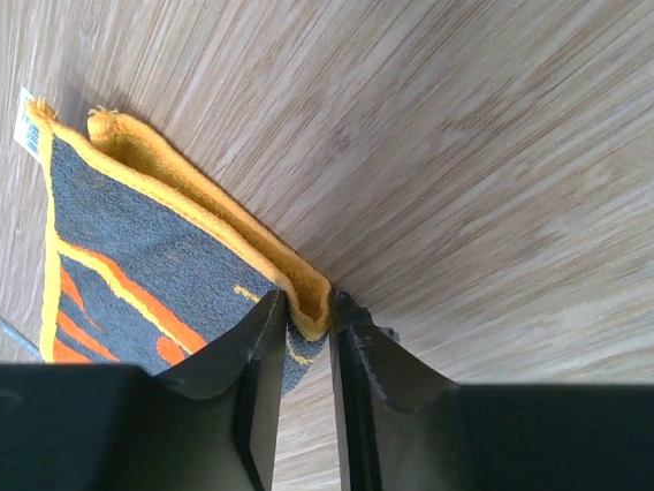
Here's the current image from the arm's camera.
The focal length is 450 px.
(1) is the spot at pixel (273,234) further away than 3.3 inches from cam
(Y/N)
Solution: Y
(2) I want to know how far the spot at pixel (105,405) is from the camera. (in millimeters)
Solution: 32 millimeters
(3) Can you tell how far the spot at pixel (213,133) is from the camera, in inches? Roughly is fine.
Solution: 5 inches
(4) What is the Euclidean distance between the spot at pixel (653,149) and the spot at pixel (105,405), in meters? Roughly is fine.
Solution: 0.10 meters
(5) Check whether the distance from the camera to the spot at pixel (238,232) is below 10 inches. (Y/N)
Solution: Y
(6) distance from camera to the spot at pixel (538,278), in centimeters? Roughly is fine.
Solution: 11 centimeters
